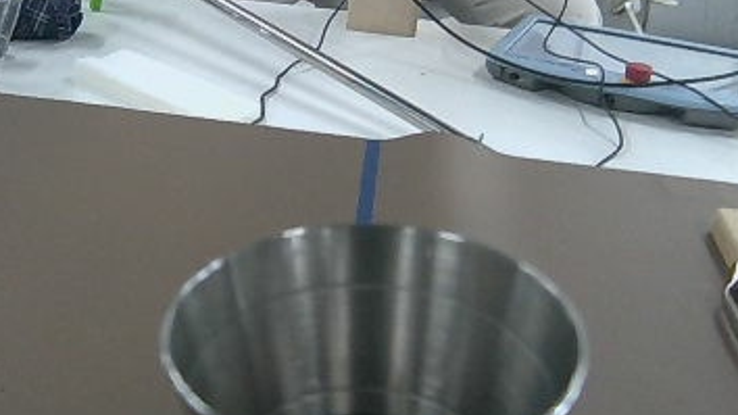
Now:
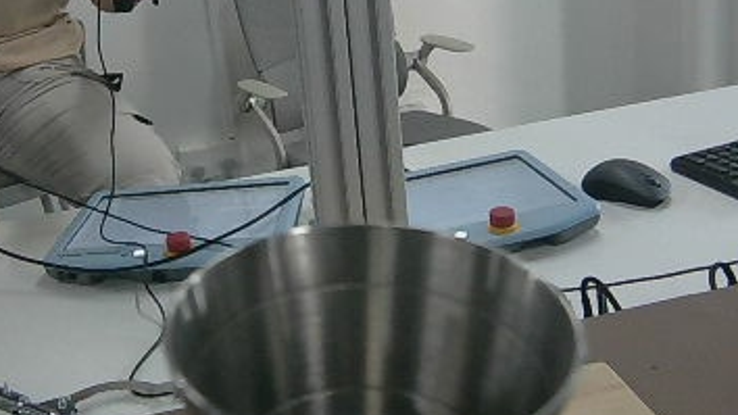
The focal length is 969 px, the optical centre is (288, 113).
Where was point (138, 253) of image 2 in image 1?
[591, 72]
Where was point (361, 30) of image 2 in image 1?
out of view
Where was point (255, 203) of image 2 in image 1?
[713, 63]
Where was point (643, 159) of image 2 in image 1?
out of view
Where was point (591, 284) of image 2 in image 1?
out of view
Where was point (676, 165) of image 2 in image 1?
out of view
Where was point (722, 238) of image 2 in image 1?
out of view
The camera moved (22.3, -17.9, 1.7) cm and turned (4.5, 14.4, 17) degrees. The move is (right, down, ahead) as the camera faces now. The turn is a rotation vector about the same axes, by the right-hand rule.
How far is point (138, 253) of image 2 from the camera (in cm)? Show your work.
In image 1: (591, 72)
Lens distortion: small
Without the rotation = (591, 72) rotated by (-4.5, -14.4, -17) degrees = (328, 100)
Shift in x = 328 - 138 = 190 px
Pixels from centre = 328 - 288 = 40 px
Depth = (focal length * move right - pixels from centre * move ahead) / shift = (969 * 22.3 - 40 * 1.7) / 190 = (21608.7 - 68) / 190 = 21540.7 / 190 = 113.4 cm
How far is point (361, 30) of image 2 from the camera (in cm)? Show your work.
In image 1: out of view, so can't triangulate
Estimated depth ~ 62.7 cm
